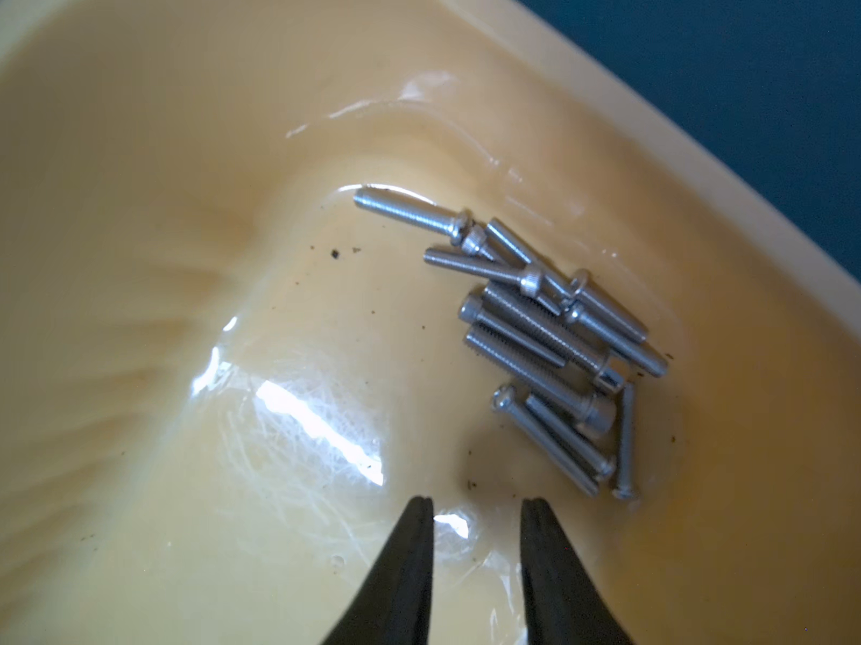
the screw seen at (x=503, y=399) offset from the gripper tips along pointing direction ... 29 mm.
the screw seen at (x=503, y=399) left or right of hand ... Right.
